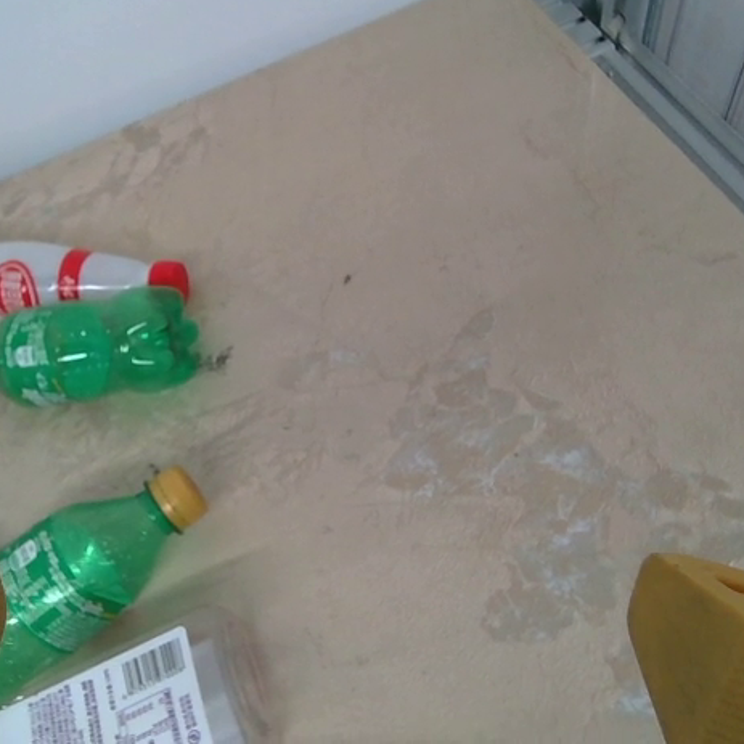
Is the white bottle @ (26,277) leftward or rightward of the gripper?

left

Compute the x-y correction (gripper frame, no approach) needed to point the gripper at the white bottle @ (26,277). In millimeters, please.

left 187 mm and down 65 mm

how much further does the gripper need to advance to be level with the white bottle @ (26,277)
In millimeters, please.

312 mm

